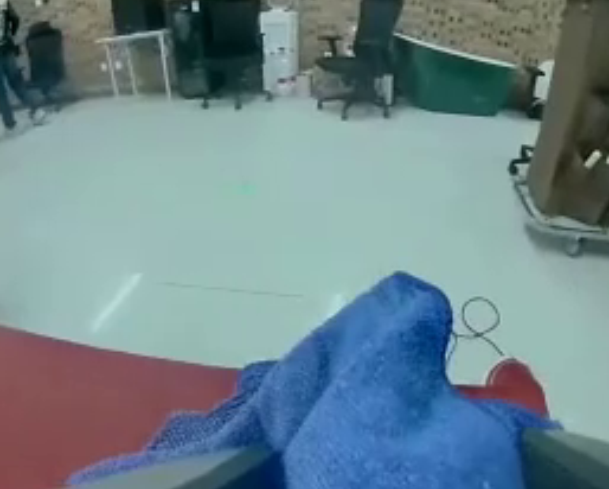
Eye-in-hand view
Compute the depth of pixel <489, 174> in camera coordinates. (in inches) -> About 77.8 in.
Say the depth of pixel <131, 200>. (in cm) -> About 198.9 cm.
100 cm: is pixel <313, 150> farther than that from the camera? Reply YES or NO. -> YES.
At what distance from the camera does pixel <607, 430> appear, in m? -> About 0.675 m.
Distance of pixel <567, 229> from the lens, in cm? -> About 114.3 cm.
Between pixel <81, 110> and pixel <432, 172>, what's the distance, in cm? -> About 391.3 cm.
